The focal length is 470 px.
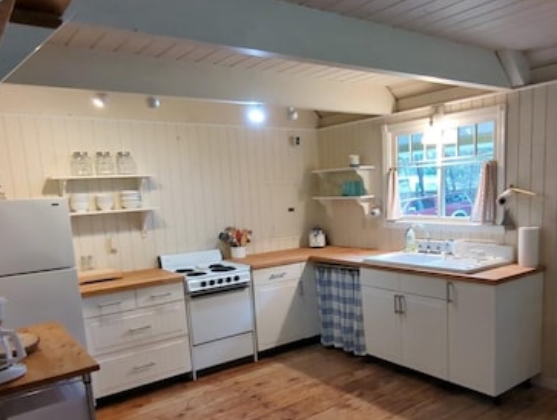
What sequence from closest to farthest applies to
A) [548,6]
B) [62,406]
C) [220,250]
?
[62,406] → [548,6] → [220,250]

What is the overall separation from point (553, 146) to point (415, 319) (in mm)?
1504

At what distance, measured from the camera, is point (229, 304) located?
154 inches

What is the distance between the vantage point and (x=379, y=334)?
11.9 feet

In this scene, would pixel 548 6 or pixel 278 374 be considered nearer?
pixel 548 6

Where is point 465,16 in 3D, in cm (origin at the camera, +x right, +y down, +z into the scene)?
(97, -99, 247)

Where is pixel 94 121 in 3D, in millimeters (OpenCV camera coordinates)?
(-1382, -647, 3943)

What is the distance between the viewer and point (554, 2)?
7.41 ft

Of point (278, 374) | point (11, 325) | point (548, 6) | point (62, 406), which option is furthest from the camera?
point (278, 374)

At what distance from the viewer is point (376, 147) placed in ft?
14.4

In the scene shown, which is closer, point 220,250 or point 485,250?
point 485,250

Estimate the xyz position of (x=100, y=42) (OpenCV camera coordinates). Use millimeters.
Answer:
(-966, -911, 2914)

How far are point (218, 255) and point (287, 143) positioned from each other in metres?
1.36

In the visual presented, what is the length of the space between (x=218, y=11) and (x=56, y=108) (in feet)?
6.88

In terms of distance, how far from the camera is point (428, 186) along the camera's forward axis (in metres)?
3.93

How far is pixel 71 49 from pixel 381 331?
2787 millimetres

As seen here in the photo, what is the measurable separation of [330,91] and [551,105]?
1626mm

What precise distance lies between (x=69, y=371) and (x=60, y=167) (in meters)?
2.28

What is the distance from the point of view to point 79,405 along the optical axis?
6.35 ft

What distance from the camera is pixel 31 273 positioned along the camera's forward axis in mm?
3095

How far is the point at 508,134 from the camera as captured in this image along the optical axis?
327 centimetres

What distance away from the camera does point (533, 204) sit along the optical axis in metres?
3.14
